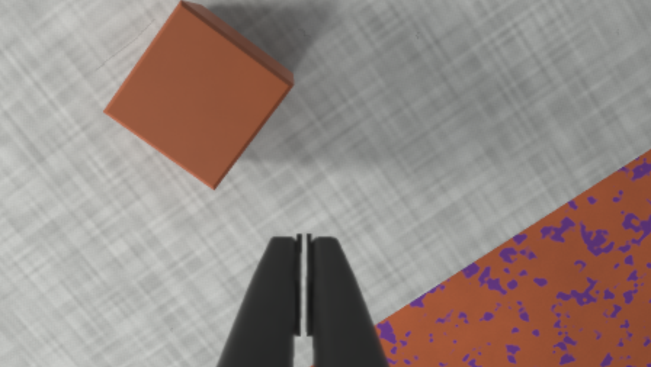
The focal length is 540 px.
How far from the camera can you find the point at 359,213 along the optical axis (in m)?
0.252

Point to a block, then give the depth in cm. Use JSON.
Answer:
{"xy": [199, 93], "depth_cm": 18.4}

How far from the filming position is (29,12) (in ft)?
0.709

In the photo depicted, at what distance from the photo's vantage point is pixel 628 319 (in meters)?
0.277

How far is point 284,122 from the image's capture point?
0.237 meters

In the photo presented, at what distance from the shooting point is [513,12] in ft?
0.756
